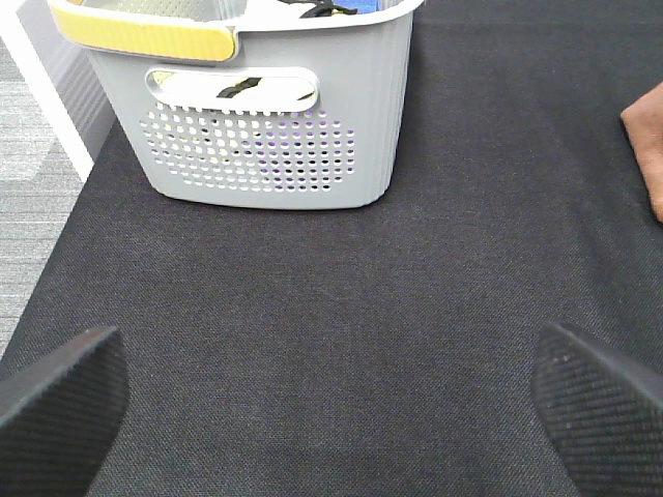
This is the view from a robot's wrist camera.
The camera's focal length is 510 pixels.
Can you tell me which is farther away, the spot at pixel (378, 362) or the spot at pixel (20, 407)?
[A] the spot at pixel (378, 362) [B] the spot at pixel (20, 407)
A
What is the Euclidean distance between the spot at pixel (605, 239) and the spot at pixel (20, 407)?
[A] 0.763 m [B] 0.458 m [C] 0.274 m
B
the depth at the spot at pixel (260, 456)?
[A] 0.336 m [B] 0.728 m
A
